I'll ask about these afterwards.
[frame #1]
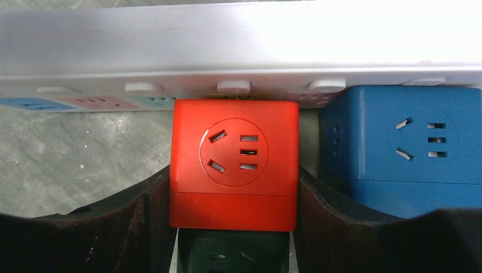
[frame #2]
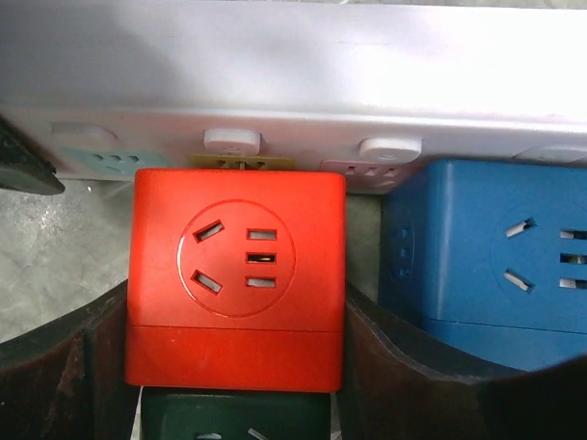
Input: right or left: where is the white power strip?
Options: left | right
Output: right
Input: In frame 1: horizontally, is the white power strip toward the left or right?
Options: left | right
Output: left
